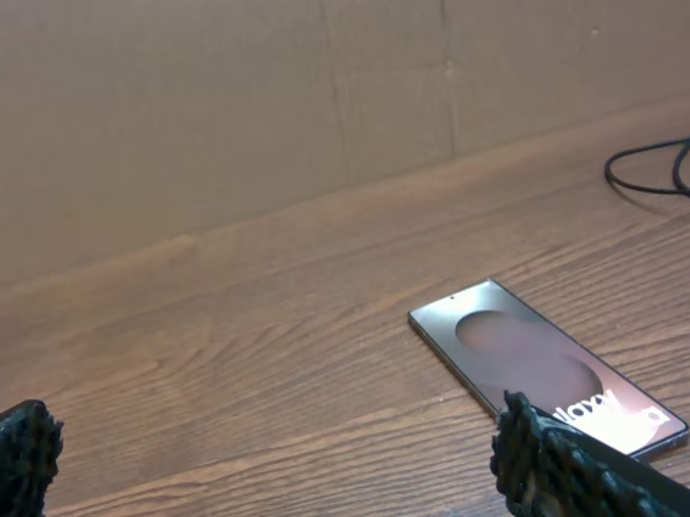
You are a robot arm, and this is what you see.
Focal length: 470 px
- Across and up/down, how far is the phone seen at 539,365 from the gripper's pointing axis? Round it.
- 0.16 m right / 0.12 m down.
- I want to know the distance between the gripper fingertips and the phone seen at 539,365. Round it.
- 0.26 m.
